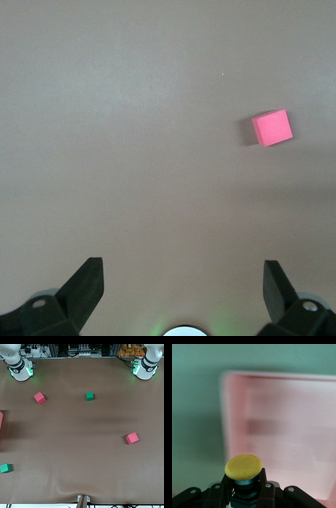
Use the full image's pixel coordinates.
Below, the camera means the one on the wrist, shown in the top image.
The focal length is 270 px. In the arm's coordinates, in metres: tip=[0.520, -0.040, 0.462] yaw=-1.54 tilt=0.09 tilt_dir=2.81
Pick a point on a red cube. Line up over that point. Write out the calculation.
Red cube: pixel (271, 127)
Going straight down, the gripper lands at: (202, 164)
Offset right in the image ≈ 0.142 m
Offset up in the image ≈ 0.082 m
Image right, in the arm's axes = (cos(yaw), sin(yaw)) = (cos(-1.54), sin(-1.54)) = (0.031, -1.000)
Image up, in the arm's axes = (-sin(yaw), cos(yaw)) = (1.000, 0.031)
Move = offset right · image right + offset up · image up = 0.142 · (0.031, -1.000) + 0.082 · (1.000, 0.031) = (0.086, -0.139) m
New position = tip + move = (0.520, -0.040) + (0.086, -0.139) = (0.606, -0.179) m
Distance to move = √(0.086² + (-0.139)²) = 0.163 m
Lined up before the move (within 0.02 m)? 0.163 ≥ 0.02, so no
